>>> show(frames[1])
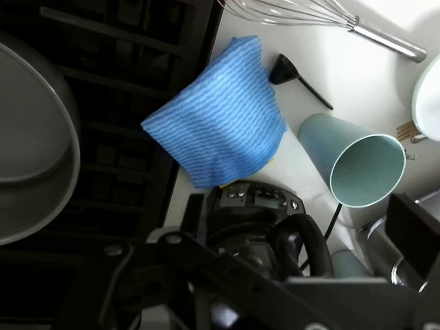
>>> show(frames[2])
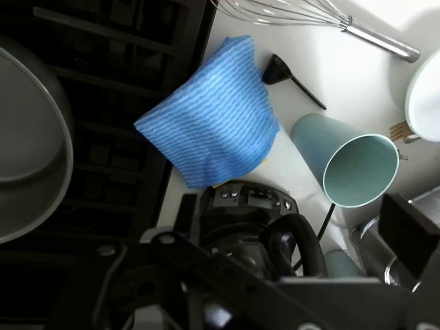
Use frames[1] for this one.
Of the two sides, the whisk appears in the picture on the right.
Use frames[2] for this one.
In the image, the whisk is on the right.
